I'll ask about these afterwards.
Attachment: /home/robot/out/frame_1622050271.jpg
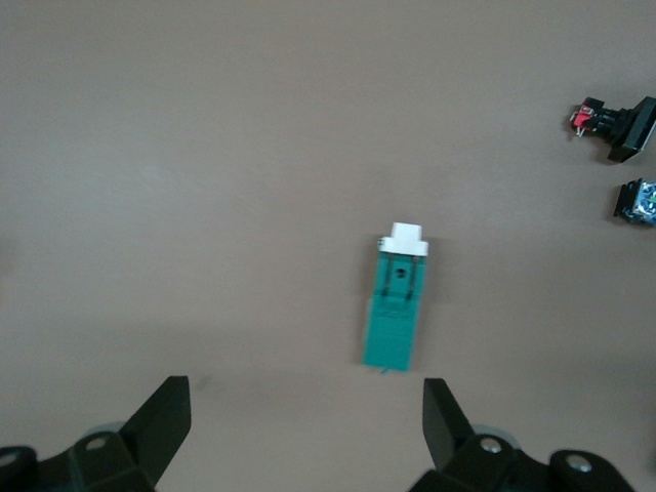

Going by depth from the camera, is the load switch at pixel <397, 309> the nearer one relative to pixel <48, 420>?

yep

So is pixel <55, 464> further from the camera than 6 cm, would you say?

yep

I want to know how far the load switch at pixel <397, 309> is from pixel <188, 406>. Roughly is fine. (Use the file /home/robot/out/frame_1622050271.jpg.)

roughly 24 cm

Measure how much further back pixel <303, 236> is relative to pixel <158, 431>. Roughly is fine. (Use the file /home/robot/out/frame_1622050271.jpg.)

roughly 28 cm

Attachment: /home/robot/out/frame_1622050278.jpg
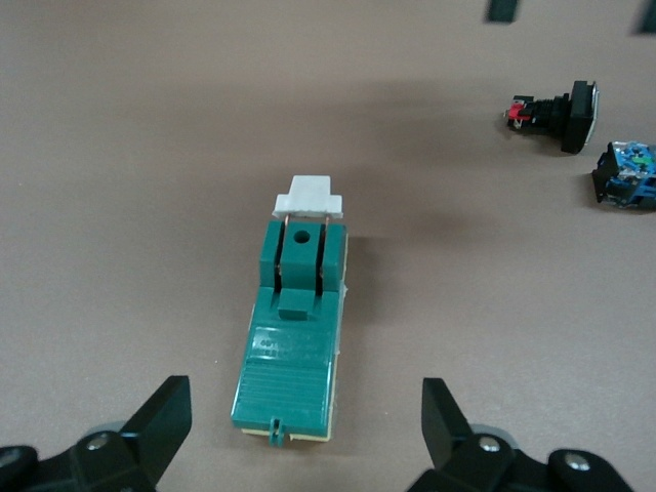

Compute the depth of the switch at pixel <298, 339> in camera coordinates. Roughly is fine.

roughly 19 cm

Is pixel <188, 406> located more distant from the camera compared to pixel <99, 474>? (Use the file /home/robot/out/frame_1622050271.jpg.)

yep

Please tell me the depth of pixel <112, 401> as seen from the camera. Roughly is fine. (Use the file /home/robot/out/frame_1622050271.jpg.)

roughly 41 cm

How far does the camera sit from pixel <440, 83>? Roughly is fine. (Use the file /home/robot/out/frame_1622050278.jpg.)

roughly 37 cm

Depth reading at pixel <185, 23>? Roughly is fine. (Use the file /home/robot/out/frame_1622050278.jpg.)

roughly 46 cm

